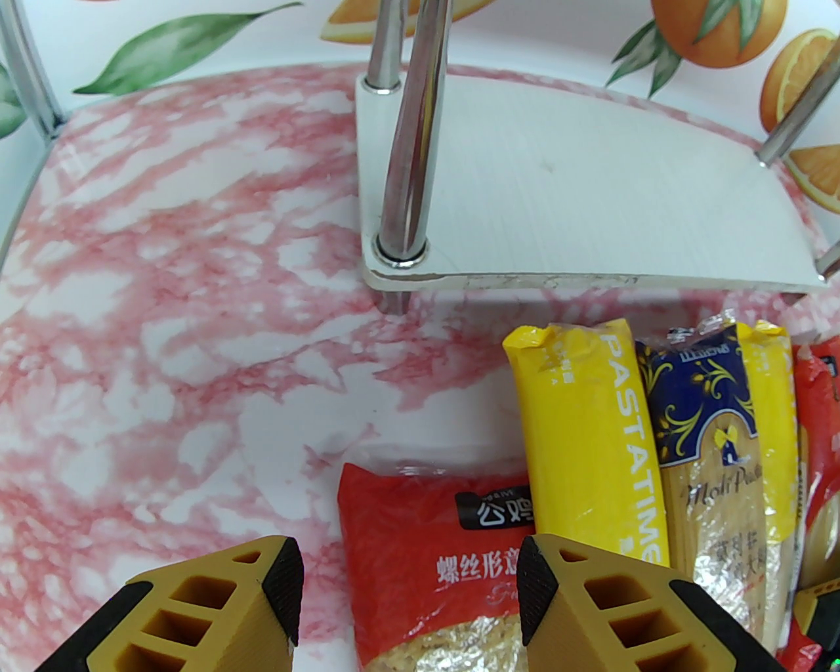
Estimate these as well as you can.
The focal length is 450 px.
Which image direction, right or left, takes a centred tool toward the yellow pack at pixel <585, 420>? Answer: Right.
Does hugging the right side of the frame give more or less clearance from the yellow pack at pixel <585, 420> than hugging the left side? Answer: Less.
